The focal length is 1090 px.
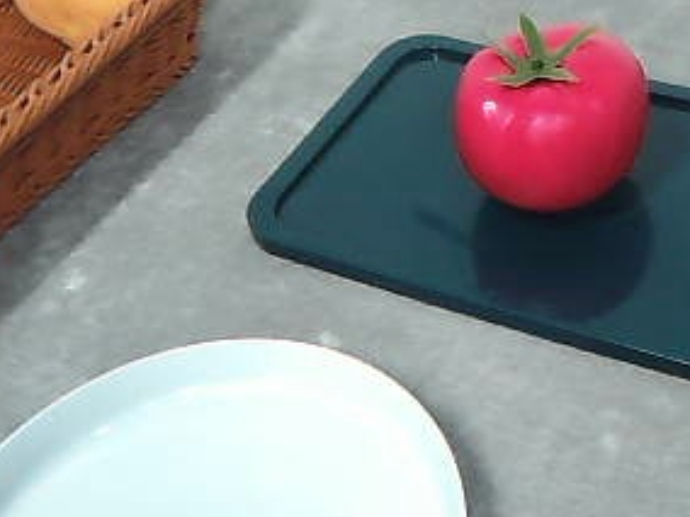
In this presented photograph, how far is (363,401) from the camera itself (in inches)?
15.92

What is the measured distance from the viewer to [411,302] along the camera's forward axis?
17.88 inches

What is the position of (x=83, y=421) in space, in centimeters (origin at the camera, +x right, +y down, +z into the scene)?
(-9.6, 6.1, 42.4)

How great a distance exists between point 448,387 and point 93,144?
23.6cm

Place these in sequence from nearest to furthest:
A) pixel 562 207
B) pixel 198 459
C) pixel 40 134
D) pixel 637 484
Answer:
pixel 637 484, pixel 198 459, pixel 562 207, pixel 40 134

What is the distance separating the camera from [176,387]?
43.1cm

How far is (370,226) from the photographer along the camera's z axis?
48.6cm

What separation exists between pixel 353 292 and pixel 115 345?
3.92 inches

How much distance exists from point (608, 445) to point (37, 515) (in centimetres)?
20.6

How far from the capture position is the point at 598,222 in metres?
0.462

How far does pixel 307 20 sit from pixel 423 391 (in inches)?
10.85

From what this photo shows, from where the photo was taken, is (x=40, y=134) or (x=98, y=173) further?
(x=98, y=173)

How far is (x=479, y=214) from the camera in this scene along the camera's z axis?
18.83 inches

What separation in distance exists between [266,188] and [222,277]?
0.052 m

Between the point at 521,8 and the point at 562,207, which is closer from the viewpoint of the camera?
the point at 562,207

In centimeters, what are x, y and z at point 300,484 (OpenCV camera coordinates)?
(-1.6, 8.1, 39.3)

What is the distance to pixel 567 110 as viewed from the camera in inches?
16.70

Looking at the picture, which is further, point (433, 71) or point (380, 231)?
point (433, 71)

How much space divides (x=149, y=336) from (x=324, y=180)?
0.109 m

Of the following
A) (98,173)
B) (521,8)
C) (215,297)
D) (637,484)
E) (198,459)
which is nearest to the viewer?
(637,484)

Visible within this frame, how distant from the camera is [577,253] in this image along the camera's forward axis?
451 mm

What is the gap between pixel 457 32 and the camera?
588 mm

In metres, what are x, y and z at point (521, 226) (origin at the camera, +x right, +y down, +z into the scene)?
(0.076, -0.014, 0.468)
